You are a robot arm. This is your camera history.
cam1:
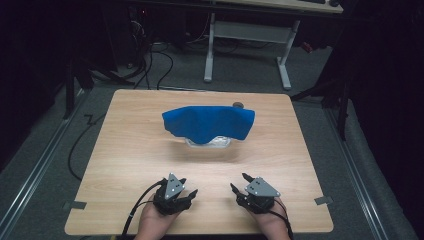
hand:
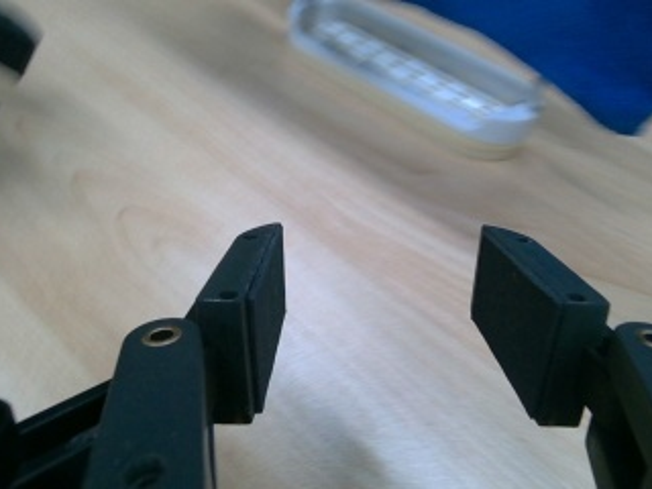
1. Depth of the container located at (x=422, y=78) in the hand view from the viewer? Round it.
About 0.27 m.
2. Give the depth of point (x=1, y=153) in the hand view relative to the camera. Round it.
About 0.19 m.
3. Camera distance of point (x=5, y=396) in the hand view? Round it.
About 0.13 m.
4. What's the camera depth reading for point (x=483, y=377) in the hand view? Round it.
About 0.15 m.
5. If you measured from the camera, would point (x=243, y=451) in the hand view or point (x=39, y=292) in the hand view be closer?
Point (x=243, y=451) in the hand view.
